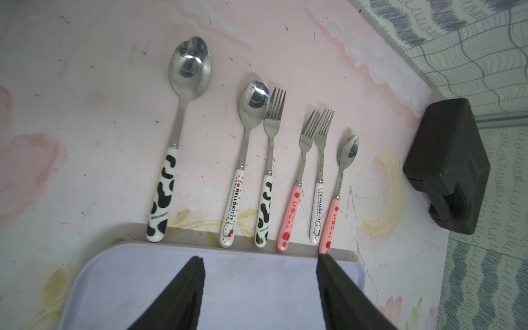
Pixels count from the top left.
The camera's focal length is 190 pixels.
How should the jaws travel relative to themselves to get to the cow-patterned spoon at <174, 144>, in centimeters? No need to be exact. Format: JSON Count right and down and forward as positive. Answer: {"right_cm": -9, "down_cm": -2, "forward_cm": 11}
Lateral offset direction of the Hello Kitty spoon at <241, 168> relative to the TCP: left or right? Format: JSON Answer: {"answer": "left"}
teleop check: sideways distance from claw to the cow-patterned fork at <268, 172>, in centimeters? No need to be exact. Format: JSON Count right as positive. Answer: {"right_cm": 1}
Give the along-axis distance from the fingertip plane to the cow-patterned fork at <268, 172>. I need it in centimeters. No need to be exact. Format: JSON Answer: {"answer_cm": 14}
